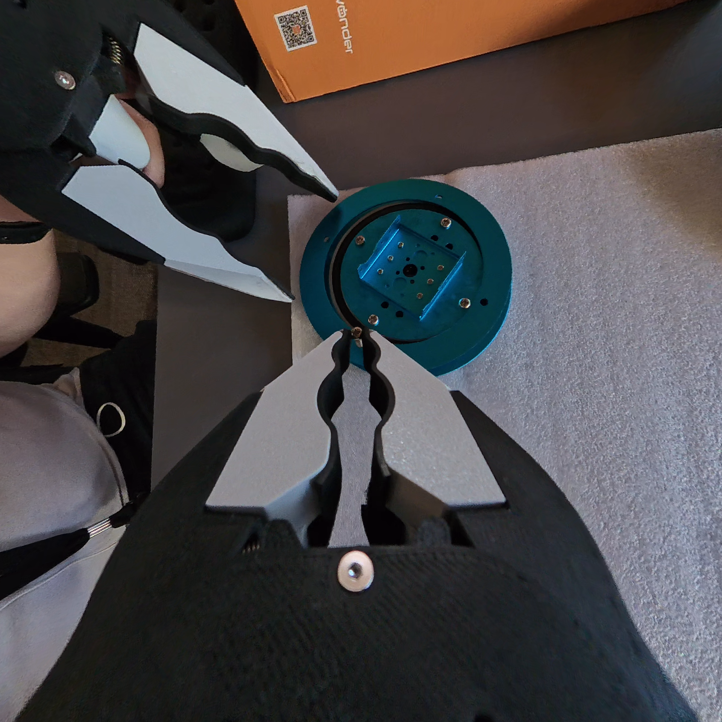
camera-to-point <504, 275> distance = 16 centimetres
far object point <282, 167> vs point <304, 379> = point <282, 167>
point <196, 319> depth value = 22 centimetres
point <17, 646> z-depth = 21 centimetres
